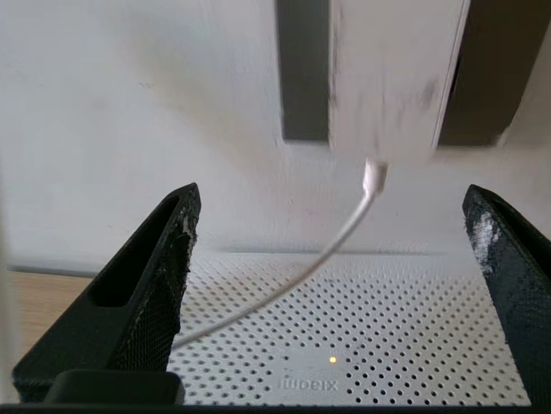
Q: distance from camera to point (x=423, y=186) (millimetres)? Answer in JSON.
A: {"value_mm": 171}
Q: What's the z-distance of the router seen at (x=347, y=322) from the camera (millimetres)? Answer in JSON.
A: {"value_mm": 182}
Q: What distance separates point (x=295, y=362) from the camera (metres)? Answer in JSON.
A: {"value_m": 0.168}
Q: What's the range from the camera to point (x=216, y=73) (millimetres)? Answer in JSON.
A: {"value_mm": 161}
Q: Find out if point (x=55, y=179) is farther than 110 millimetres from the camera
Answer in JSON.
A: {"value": true}
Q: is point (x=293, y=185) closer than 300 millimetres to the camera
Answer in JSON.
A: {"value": true}
